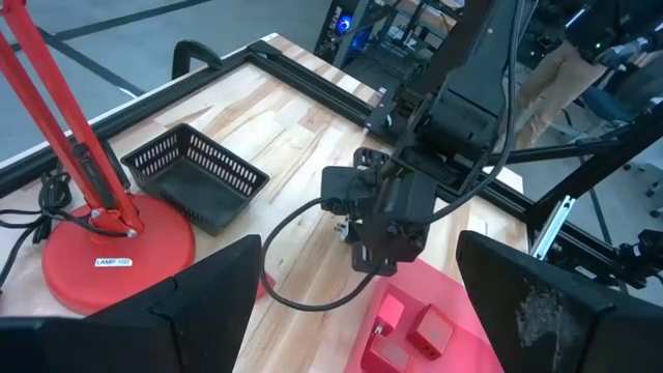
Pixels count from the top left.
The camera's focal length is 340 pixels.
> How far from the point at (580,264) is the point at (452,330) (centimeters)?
49.0
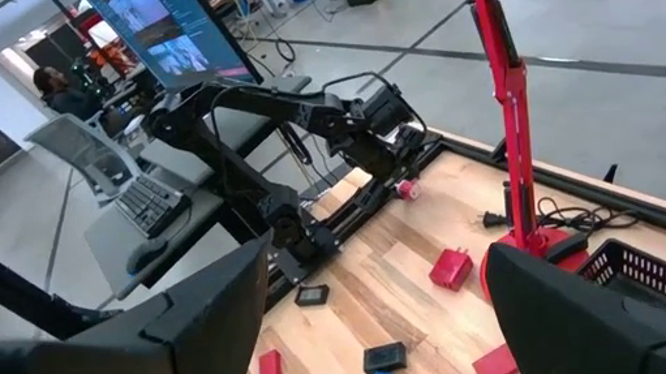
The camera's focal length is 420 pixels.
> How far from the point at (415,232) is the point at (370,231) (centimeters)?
10.0
